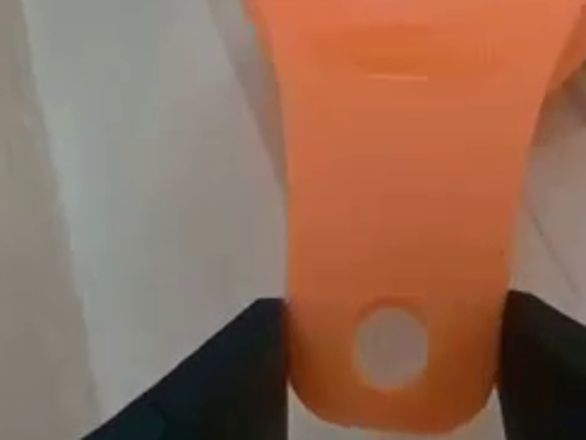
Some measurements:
[INFO] pixel (531, 306) z-depth: 10.1 cm.
[INFO] farther of pixel (565, 354) and pixel (20, 198): Pixel (20, 198).
[INFO] Euclidean pixel (464, 357)–pixel (421, 162): 2.9 cm.
[INFO] nearer the camera, pixel (306, 80) or pixel (30, 27): Pixel (306, 80).
[INFO] point-to-point distance pixel (306, 80)–pixel (20, 198): 8.4 cm.
[INFO] pixel (421, 162) distance from viewpoint: 11.3 cm.
[INFO] depth reading for pixel (464, 357): 11.2 cm.
